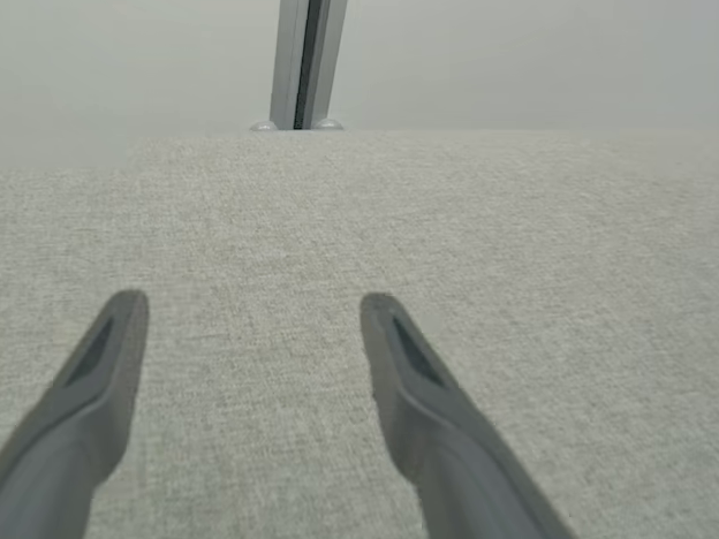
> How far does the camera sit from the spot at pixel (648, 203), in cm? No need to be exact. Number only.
29
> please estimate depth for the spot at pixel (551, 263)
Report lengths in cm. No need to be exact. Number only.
23
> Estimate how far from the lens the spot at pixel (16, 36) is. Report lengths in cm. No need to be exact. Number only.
47
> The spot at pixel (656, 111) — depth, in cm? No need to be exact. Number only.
80
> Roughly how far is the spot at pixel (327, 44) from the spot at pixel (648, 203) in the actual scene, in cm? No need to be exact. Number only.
41
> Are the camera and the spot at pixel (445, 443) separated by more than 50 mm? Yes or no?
Yes.
